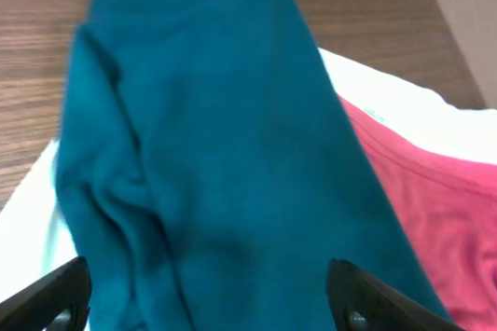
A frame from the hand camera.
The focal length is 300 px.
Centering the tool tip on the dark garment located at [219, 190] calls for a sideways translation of 0.2 cm right.
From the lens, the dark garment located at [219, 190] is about 15.9 cm away.
